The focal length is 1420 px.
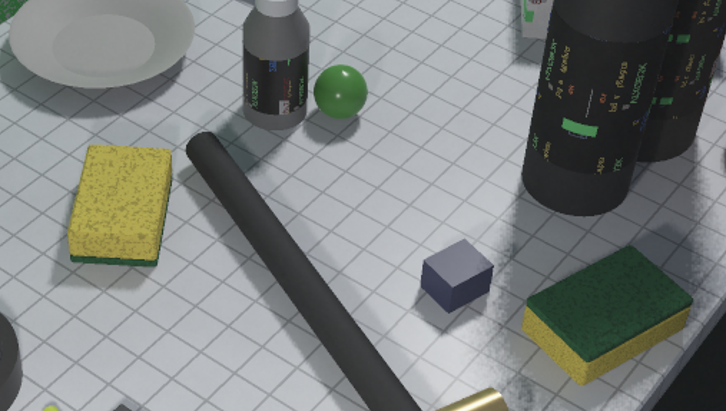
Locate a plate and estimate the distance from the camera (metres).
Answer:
[102,32], 1.112 metres

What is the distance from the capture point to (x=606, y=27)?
34.93 inches

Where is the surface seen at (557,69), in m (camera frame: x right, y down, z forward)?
(0.125, -0.087, 0.929)

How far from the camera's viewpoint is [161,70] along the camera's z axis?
41.62 inches

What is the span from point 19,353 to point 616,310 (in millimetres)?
370

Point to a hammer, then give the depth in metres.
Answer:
(348, 347), 0.867 metres

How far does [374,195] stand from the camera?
1.001m

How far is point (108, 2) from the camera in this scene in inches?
44.57

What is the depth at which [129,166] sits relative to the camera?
96.7 cm

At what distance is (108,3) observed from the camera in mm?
1132

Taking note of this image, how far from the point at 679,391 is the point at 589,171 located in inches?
32.53

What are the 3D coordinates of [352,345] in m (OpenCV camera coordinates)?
(-0.006, 0.086, 0.867)

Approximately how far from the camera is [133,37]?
43.66 inches

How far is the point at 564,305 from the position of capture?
2.938 ft

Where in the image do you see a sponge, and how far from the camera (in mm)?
(121, 206), 938 mm
